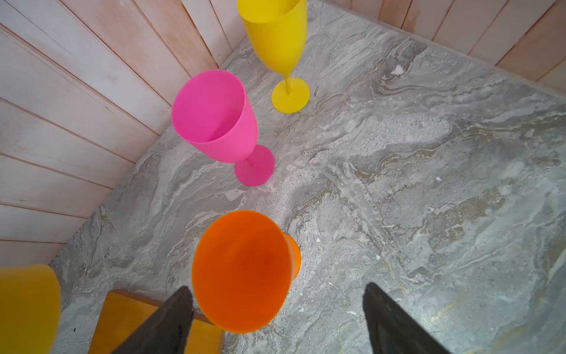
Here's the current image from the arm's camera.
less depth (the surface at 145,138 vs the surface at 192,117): the surface at 192,117
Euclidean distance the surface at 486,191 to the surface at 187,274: 18.5 in
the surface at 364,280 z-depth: 11.0 in
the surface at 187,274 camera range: 13.2 in
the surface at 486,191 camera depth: 11.0 in
